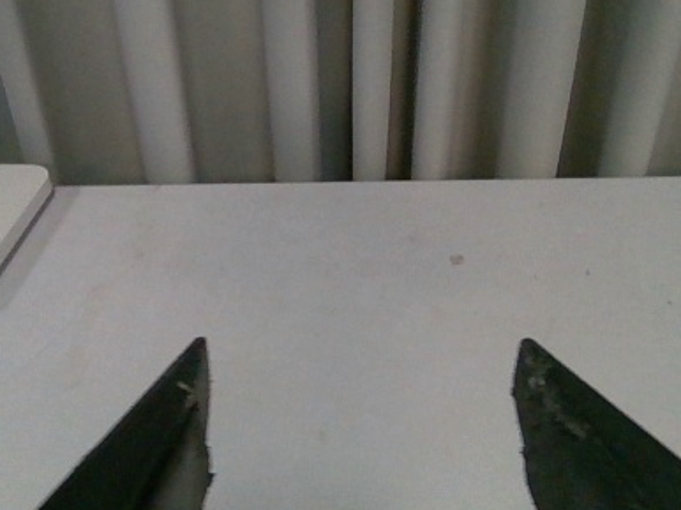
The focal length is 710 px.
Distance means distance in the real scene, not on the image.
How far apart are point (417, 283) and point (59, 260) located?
225 millimetres

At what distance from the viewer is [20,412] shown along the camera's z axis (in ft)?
1.11

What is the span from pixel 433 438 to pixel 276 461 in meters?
0.07

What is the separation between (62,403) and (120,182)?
0.829 ft

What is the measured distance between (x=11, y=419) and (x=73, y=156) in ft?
0.87

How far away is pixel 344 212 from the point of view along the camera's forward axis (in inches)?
19.17

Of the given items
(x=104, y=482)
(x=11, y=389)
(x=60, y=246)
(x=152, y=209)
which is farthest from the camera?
(x=152, y=209)

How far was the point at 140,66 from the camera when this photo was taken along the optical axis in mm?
485

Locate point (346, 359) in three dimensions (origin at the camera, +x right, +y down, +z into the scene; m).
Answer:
(0.003, 0.054, 0.371)

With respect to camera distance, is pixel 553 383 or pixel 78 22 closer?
pixel 553 383

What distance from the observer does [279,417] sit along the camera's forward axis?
1.114 feet

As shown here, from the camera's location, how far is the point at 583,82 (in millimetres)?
512

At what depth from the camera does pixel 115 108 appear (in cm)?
52.1

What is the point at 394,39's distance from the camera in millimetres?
482

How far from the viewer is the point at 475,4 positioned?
46.0 centimetres

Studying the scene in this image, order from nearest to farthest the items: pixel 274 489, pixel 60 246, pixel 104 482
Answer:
pixel 104 482 → pixel 274 489 → pixel 60 246

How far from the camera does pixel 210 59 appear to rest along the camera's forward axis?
0.50m

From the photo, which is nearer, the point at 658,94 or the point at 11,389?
the point at 11,389

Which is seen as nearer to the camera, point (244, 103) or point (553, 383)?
point (553, 383)

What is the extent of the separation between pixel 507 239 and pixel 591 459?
390 millimetres

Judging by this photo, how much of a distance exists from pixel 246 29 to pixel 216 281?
0.19m

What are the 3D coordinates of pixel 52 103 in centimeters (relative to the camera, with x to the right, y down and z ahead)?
(-21.9, -11.5, 51.2)

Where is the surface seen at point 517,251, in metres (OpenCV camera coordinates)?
(0.110, -0.003, 0.449)
